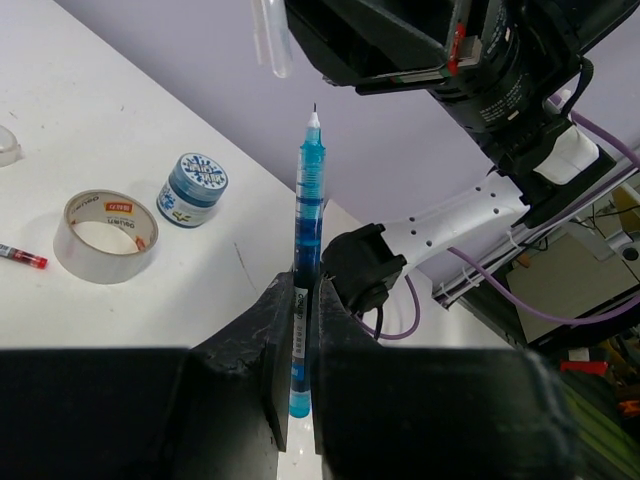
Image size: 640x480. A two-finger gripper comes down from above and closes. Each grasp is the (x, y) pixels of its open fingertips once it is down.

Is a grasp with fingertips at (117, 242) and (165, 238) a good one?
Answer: Yes

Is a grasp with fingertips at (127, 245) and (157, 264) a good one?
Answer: Yes

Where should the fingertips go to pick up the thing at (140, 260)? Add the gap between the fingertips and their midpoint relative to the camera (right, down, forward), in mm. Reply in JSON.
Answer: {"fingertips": [[46, 220], [79, 232]], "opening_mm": 30, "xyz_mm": [-247, -16, 374]}

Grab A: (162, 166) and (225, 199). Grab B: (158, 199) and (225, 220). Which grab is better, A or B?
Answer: A

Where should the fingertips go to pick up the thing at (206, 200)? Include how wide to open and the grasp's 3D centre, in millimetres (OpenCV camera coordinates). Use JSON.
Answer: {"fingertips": [[161, 170], [223, 206]], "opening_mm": 84, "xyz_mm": [-156, -68, 484]}

